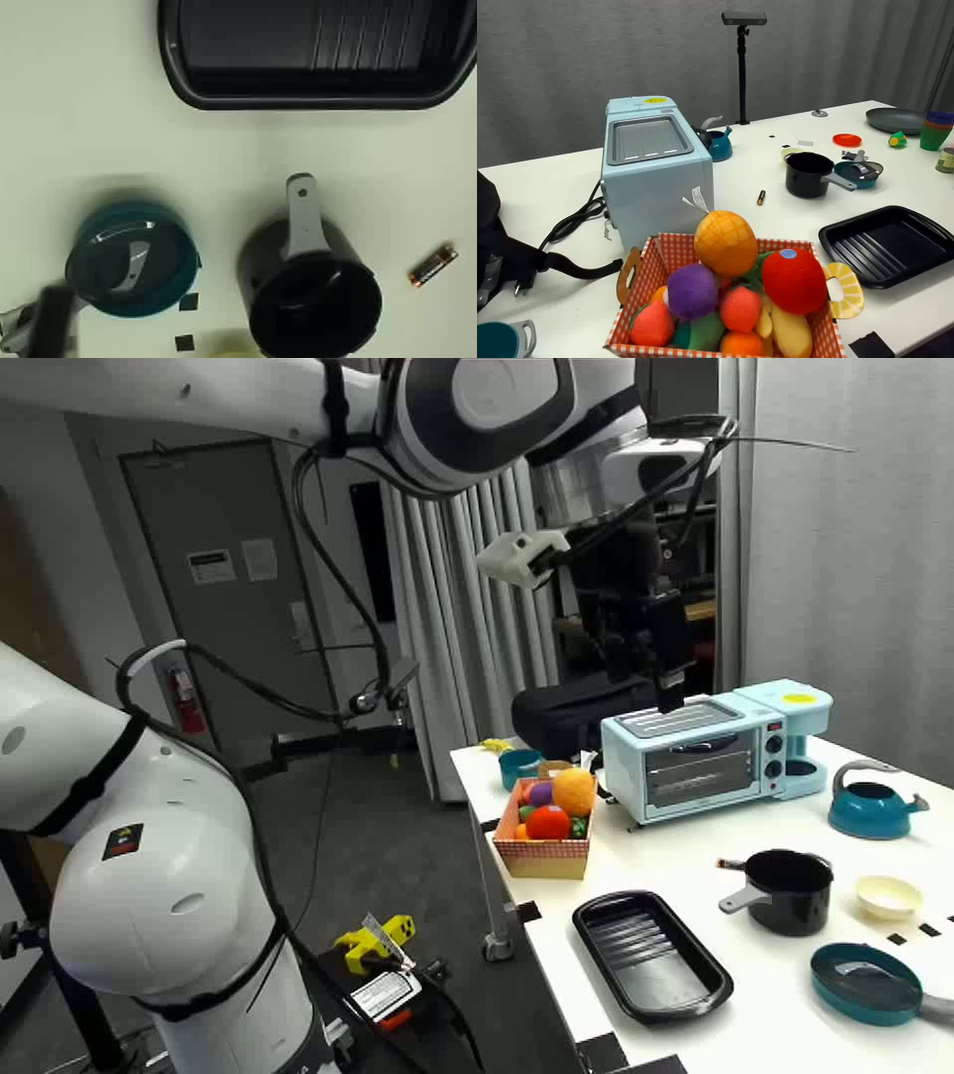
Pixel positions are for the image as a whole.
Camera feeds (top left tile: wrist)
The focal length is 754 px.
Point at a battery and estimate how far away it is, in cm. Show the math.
Pixel: (433, 264)
Opposite edges: (409, 283), (456, 245)
Apparent span = √((456 − 409)² + (283 − 245)²) = 60 px
Physical span ≈ 5.4 cm
Depth = focal length × physical span ÷ apparent span = 754 × 5.4 ÷ 60 = 67.9 cm
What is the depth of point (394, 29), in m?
0.600
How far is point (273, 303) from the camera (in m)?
0.679
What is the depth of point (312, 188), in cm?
59.2
